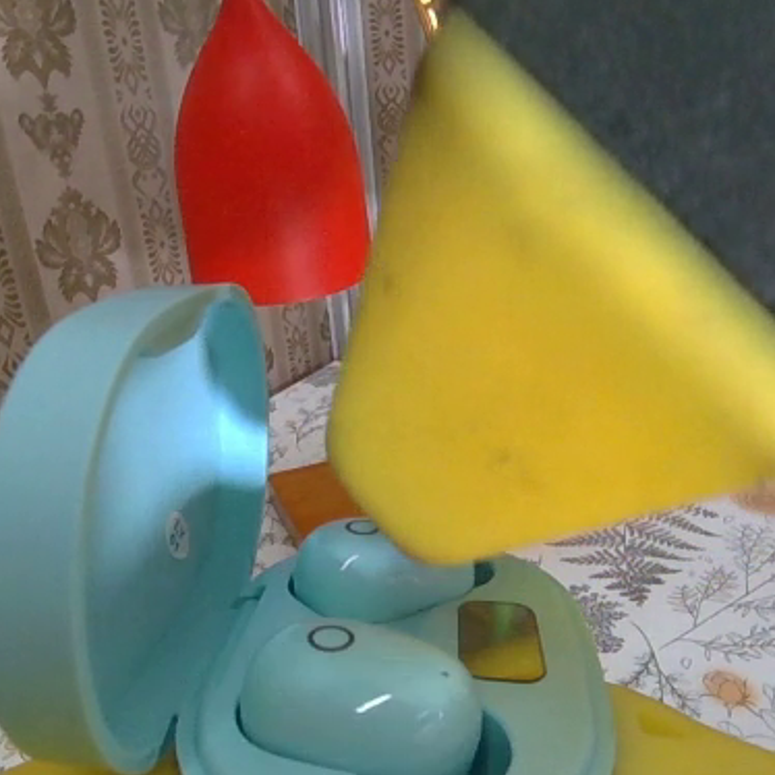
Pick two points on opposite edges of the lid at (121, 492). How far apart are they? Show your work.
Real size ≈ 3.8 cm
Endpoints: (76, 763), (155, 289)
Apparent size = √((155 − 76)² + (763 − 289)²) = 481 px
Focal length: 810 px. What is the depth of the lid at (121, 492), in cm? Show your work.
Depth = focal length × real size / apparent size = 810 × 3.8 / 481 = 6.4 cm
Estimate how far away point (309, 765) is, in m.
0.063
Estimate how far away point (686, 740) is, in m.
0.073
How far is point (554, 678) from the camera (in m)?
0.075
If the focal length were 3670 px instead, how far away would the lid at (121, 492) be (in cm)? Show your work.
Depth = focal length × real size / apparent size = 3670 × 3.8 / 481 = 29.0 cm
